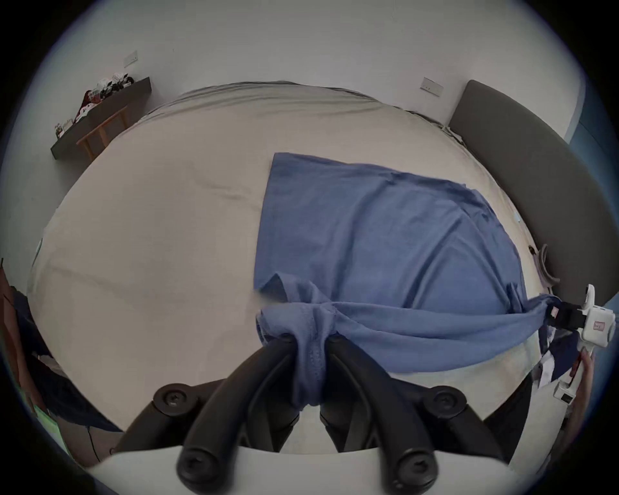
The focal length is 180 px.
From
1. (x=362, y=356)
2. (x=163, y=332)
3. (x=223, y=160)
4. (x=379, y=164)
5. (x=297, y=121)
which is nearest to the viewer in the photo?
(x=362, y=356)

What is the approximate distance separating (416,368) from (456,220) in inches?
12.89

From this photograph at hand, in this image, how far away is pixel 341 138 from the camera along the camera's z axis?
1.429ft

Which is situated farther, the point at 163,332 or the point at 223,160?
the point at 223,160

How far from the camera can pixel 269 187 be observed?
11.49 inches

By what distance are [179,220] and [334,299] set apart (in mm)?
255

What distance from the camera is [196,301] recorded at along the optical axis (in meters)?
0.184

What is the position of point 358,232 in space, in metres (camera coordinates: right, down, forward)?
(0.071, -0.024, 0.264)

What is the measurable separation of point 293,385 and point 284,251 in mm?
170

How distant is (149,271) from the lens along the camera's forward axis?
0.621ft

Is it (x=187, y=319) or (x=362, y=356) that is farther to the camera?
(x=187, y=319)

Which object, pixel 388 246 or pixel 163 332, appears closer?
pixel 163 332

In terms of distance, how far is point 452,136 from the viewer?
852 mm

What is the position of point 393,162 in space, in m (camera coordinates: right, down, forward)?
(0.213, -0.219, 0.407)

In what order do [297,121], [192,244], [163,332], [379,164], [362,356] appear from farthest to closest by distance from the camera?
[297,121], [379,164], [192,244], [163,332], [362,356]

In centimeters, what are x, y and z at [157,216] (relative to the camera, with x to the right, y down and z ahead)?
(-25.6, -5.4, 23.6)

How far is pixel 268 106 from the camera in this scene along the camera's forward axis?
530 millimetres

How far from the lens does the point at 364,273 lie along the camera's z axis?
22.9 cm

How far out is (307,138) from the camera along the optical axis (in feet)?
1.341

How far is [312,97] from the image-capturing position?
674 mm

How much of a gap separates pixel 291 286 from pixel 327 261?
0.199 feet

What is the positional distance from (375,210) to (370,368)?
0.273 metres

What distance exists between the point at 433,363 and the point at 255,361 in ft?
0.708
